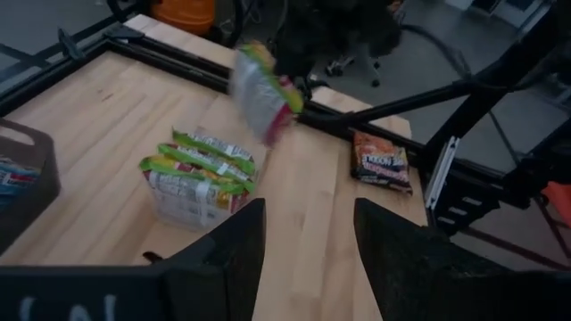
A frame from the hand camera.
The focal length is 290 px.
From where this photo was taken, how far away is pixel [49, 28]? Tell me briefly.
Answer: 1.83 m, roughly.
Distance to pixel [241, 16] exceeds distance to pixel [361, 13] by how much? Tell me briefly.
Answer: Around 2.10 m, I think.
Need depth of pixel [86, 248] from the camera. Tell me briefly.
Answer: Estimated at 0.35 m.
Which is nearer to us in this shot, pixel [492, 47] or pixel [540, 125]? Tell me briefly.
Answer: Looks like pixel [540, 125].
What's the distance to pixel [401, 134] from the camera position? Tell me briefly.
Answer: About 0.73 m.
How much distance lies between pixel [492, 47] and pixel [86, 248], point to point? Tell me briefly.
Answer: Roughly 5.53 m.
